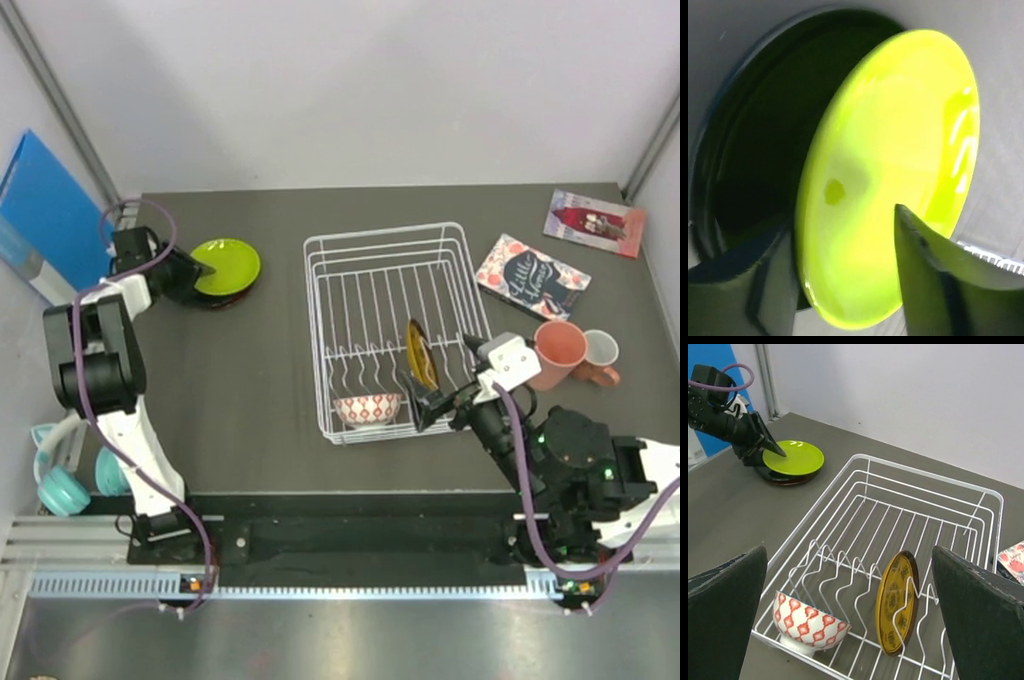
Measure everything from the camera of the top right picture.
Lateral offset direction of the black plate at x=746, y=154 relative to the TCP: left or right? left
